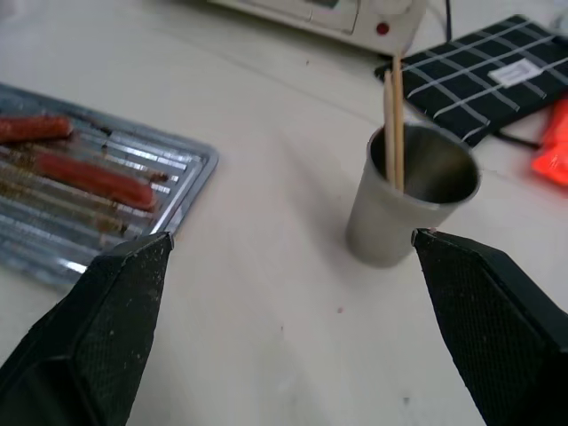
Please determine how far apart the wooden skewer @ (398, 116) and point (465, 267) are. Round it. Spell it out. -> Thirteen centimetres.
Please determine how far apart point (90, 128) and point (549, 79) are. Round it. Spell it out. -> Forty-six centimetres.
Please determine how far apart point (493, 295) and point (266, 188) are. Round it. Spell it out. -> Twenty-two centimetres.
Please determine how far apart point (84, 107) and point (326, 391) are. Round it. Spell it out. -> Thirty-one centimetres.
Determine whether the wooden skewer @ (398, 116) is positioned farther from the camera than point (266, 188). -> No.
distance camera point (90, 128)
Round it. Spell it out. -> Thirty-one centimetres.
Judge whether point (84, 107) lies more than 60 centimetres away from the camera. -> No.
How far back from the lens is point (493, 295)? Round it. Spell it out. -> Seven centimetres.
